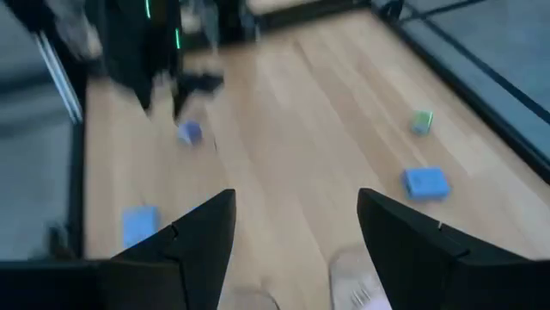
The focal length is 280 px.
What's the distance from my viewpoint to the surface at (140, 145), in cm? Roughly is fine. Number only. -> 52
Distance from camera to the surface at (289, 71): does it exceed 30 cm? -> Yep
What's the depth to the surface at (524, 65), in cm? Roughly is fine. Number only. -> 181
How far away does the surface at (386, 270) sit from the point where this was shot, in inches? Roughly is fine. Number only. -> 3
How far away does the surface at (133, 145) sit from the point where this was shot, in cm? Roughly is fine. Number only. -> 52
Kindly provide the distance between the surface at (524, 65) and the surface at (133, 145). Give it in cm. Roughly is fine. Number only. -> 236
